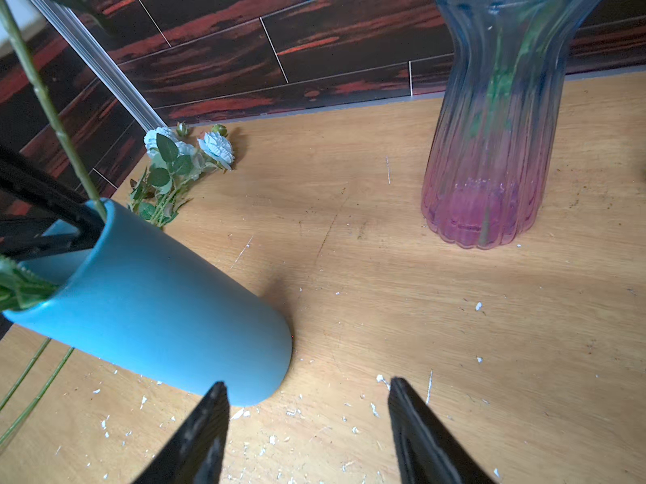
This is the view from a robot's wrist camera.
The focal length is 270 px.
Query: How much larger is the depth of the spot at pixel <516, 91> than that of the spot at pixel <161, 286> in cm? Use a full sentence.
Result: The distance from the camera to the spot at pixel <516, 91> exceeds that to the spot at pixel <161, 286> by 3.5 centimeters.
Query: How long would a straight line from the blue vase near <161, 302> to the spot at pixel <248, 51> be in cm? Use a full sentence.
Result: The actual distance between the blue vase near <161, 302> and the spot at pixel <248, 51> is close to 50.2 centimeters.
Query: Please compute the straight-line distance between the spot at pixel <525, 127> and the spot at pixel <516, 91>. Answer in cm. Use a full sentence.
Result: Between the spot at pixel <525, 127> and the spot at pixel <516, 91>, the distance is 2.7 centimeters.
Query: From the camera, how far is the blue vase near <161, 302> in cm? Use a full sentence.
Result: Seen from the camera, the blue vase near <161, 302> lies at a depth of 14.9 centimeters.
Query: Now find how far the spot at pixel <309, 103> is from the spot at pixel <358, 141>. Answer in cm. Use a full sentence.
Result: Going straight from the spot at pixel <358, 141> to the spot at pixel <309, 103> covers 17.5 centimeters.
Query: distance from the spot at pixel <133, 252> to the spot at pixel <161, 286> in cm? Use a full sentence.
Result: The 3D distance between the spot at pixel <133, 252> and the spot at pixel <161, 286> comes to 2.4 centimeters.
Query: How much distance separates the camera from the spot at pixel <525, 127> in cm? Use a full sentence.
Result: The depth of the spot at pixel <525, 127> is 19.9 centimeters.
